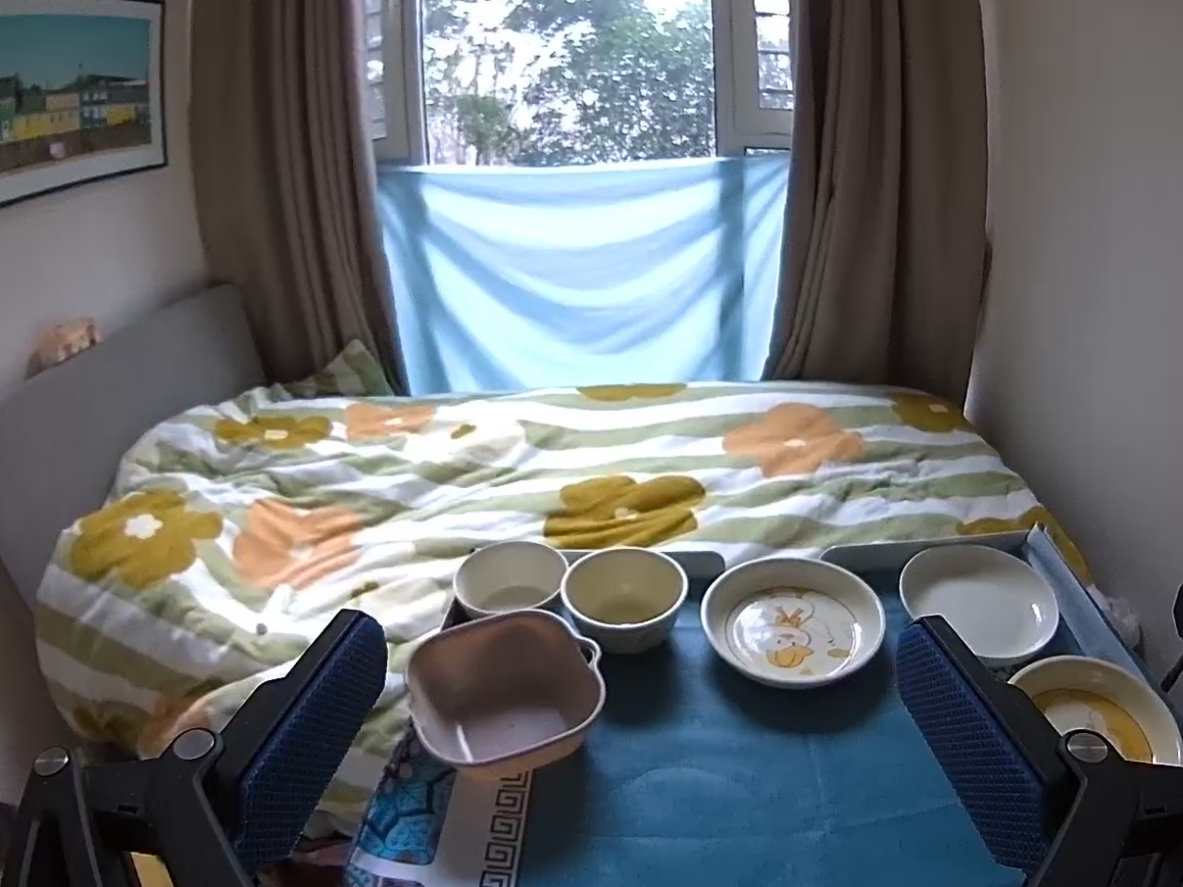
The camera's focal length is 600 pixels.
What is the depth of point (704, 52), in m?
1.47
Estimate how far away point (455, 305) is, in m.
1.72
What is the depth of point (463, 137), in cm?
159.8
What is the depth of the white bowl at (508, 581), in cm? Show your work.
Actual span ≈ 12.3 cm
Opposite edges: (452, 586), (567, 568)
Apparent span = sqrt((567 - 452)^2 + (586 - 568)^2) = 116 px
Depth = focal length * actual span / apparent span = 600 * 12.3 / 116 = 63.6 cm
